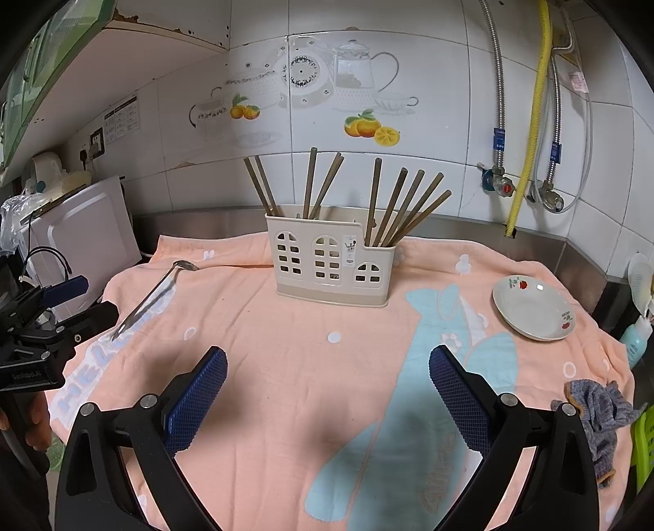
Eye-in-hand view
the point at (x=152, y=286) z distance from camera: 42.5 centimeters
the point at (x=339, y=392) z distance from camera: 27.3 centimeters
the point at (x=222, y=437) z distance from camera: 21.7 centimeters
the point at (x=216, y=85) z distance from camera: 36.0 centimeters
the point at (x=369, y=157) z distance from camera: 41.4 centimeters
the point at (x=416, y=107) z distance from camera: 34.6 centimeters
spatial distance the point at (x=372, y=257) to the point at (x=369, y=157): 20.0 centimeters
